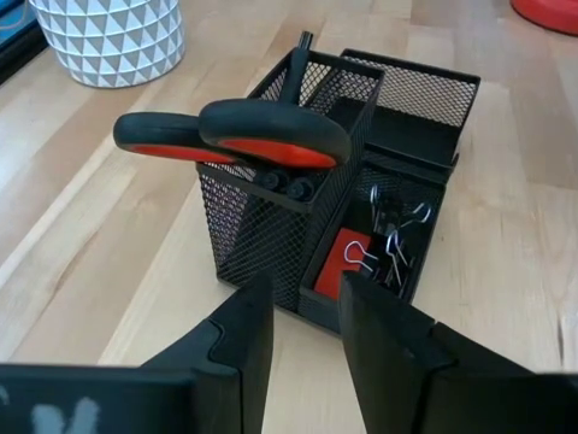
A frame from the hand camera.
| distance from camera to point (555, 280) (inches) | 10 |
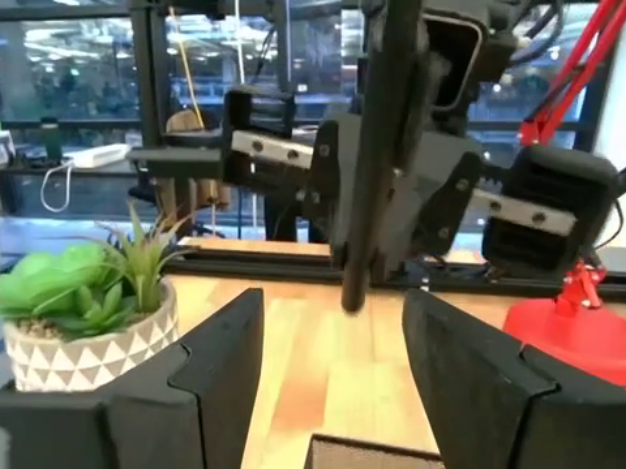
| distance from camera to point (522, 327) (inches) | 20 |
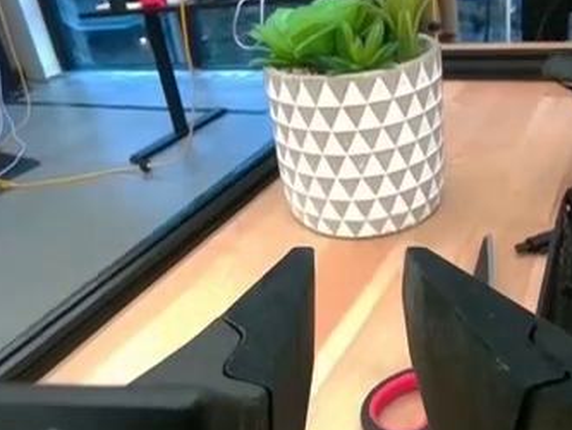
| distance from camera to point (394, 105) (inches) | 14 |
